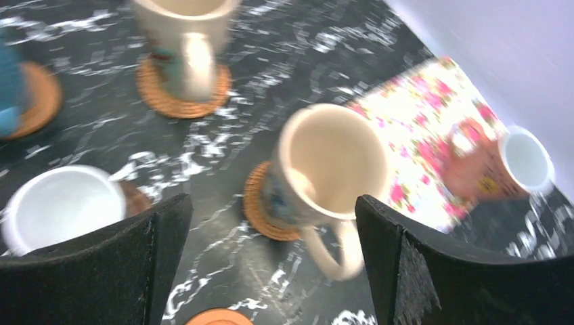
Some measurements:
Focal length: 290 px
1. Please identify whether the cup at <184, 26> or the floral tray at <429, 97> is farther from the gripper's fingertips.
(a) the floral tray (b) the cup
a
2. Which side of the jaws is the woven coaster at <180, 108> on in the picture, left or right?
(a) right (b) left
b
3. Does 12 cm of forward motion overshoot the woven coaster at <180, 108>, in terms of where the gripper's fingertips end up?
(a) Yes (b) No
b
